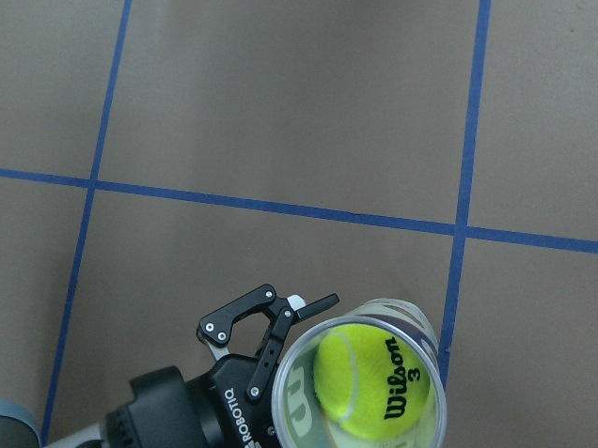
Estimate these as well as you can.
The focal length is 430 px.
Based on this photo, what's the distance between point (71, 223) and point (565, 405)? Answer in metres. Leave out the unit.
0.52
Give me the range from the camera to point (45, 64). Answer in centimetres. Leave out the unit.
54
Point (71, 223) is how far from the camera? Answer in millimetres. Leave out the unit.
502
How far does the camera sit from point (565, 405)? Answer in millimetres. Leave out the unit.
346
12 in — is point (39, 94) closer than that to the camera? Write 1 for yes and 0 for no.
0
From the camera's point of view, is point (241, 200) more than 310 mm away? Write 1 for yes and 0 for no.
1
